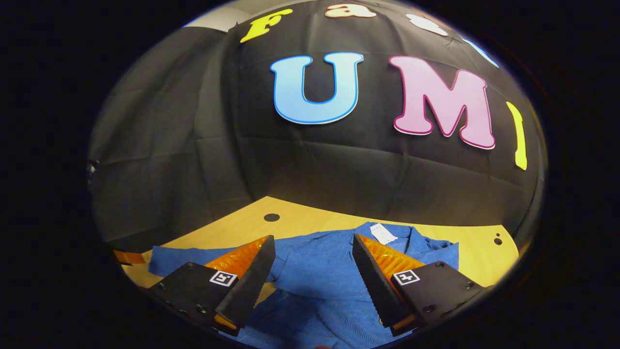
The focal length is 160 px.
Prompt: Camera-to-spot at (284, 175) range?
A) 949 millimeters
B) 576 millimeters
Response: B

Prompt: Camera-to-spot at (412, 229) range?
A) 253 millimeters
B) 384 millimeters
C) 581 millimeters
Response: B

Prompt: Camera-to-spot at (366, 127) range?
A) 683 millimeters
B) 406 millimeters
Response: B

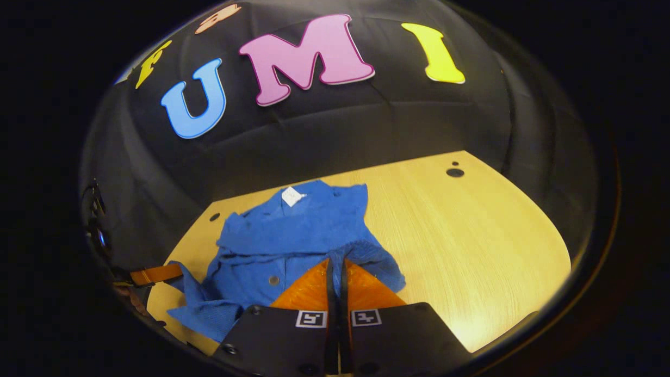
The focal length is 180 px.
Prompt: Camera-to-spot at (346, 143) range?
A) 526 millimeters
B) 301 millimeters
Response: A

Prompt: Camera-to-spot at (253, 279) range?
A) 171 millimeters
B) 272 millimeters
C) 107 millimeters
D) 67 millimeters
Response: B

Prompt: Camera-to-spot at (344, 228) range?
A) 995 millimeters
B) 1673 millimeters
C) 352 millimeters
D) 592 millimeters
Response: C

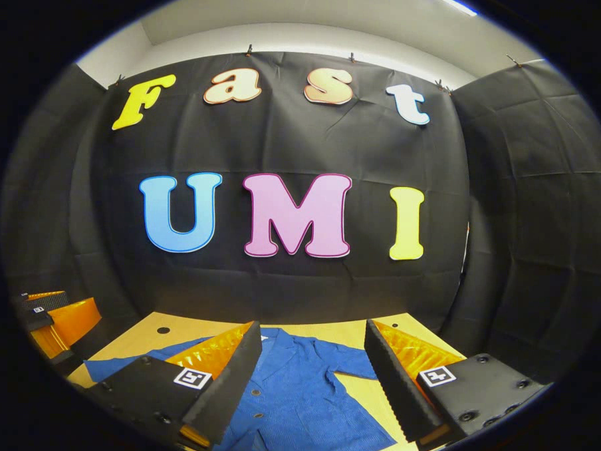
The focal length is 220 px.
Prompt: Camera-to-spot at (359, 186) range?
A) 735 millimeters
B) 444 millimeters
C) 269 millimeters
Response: A

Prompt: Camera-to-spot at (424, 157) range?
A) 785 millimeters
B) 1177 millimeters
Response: A

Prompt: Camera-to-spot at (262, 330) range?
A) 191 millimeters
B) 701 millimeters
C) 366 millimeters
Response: B

